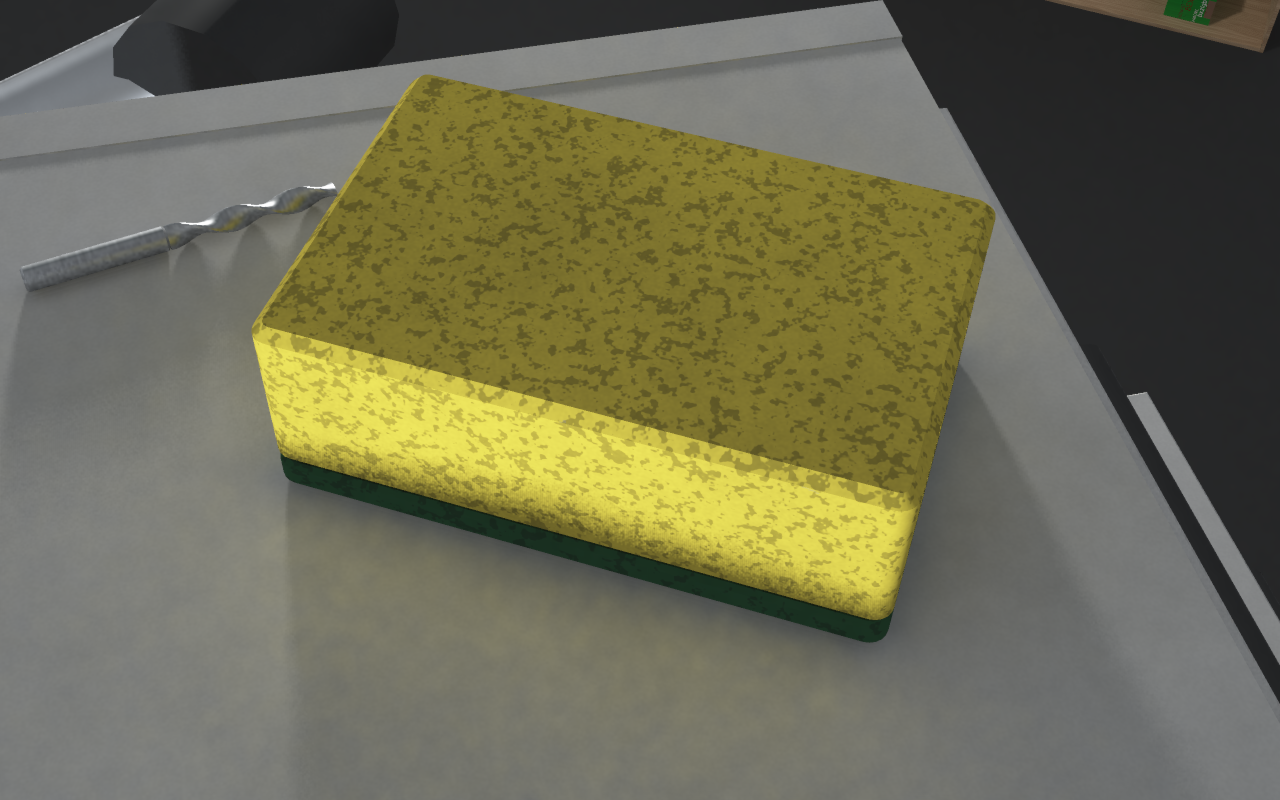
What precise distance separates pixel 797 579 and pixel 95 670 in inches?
4.59

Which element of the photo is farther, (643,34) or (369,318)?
(643,34)

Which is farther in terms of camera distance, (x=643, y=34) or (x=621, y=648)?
(x=643, y=34)

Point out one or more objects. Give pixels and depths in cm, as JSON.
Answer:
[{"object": "sponge", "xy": [629, 349], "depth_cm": 26.7}]

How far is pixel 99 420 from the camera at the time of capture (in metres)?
0.306

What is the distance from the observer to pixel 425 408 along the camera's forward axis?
0.878ft

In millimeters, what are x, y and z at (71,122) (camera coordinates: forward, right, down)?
(360, -124, -61)

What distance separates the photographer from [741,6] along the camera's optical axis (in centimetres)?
241.9

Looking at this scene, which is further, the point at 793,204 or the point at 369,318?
the point at 793,204

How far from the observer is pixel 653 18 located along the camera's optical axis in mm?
2395

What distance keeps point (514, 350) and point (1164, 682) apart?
121 mm

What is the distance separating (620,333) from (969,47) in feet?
7.246

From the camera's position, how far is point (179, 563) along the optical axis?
0.286 m

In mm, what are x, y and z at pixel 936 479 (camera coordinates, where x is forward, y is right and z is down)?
(302, 54, 15)

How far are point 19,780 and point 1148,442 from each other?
262 millimetres

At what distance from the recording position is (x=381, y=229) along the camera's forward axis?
28.3 centimetres

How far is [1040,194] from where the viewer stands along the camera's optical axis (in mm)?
2169

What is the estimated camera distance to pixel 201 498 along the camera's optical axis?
29.5 centimetres
